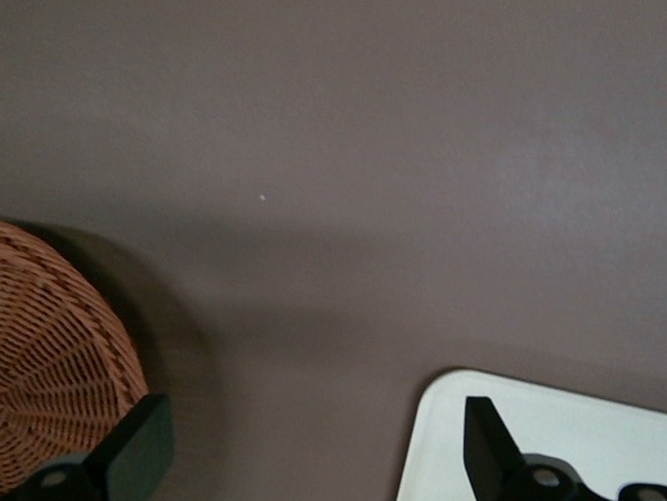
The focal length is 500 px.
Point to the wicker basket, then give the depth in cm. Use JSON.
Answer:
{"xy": [35, 352], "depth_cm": 37.0}

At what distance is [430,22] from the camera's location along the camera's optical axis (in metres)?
0.33

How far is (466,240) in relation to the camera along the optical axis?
1.114 ft

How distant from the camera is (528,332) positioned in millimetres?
340

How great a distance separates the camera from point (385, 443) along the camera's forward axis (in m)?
0.36

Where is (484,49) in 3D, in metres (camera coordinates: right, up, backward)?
(0.101, 0.134, -0.326)

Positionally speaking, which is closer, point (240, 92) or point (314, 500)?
point (240, 92)

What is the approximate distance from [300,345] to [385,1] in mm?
245

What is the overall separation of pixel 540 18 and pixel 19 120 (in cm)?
37.2

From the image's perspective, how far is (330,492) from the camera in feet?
1.21

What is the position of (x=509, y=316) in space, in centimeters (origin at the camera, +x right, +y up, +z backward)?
(12.2, -4.5, -34.1)

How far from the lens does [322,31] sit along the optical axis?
1.110 ft

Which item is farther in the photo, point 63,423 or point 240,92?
point 63,423

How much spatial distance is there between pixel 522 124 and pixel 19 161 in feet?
1.18

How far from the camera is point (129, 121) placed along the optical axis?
361mm

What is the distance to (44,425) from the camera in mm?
375

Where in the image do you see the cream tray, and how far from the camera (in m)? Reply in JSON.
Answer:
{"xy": [613, 429], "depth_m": 0.336}

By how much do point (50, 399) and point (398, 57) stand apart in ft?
1.14

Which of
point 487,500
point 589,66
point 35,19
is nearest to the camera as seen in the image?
point 487,500
